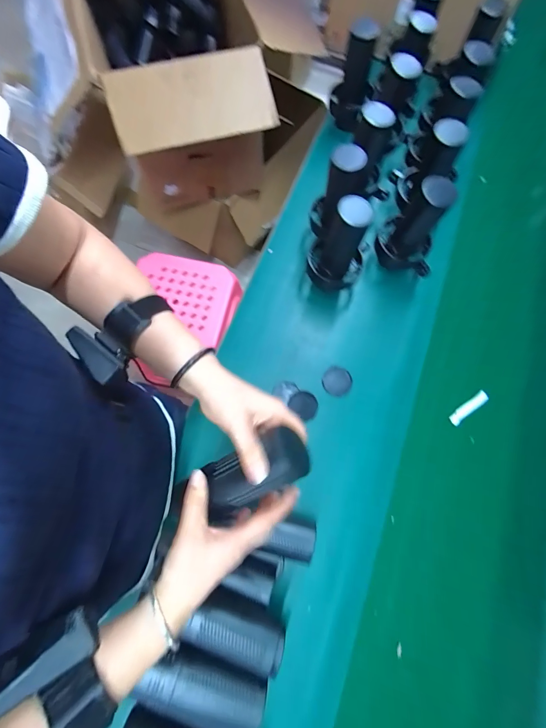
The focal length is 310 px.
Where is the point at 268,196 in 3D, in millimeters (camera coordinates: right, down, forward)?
(-18, -602, 1125)

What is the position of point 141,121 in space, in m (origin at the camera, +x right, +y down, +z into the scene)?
(-0.293, -0.541, 0.700)

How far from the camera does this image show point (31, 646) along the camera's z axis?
0.727ft

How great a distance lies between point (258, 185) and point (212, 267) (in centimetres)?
41.9

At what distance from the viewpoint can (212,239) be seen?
3.946 ft

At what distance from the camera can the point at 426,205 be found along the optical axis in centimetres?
46.5

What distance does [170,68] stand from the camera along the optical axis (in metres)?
0.69

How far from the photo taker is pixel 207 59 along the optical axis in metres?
0.69

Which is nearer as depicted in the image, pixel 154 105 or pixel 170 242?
pixel 154 105

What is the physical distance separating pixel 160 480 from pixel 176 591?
123 mm

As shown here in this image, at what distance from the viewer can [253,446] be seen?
0.965 ft

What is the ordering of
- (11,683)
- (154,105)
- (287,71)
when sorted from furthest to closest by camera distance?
1. (287,71)
2. (154,105)
3. (11,683)

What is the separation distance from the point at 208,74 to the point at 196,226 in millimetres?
515

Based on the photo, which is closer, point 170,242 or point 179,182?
point 179,182

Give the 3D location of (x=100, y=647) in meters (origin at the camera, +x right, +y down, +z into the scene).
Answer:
(-0.134, 0.221, 0.244)

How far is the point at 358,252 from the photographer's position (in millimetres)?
555

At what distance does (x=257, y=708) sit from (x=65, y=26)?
4.486 ft

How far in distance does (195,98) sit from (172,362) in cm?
69.5

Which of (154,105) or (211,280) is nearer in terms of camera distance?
(154,105)

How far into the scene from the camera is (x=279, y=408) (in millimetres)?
326

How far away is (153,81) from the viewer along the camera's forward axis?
691 mm

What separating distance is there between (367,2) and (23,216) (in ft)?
3.66

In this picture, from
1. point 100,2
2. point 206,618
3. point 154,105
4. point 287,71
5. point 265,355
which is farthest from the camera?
point 287,71
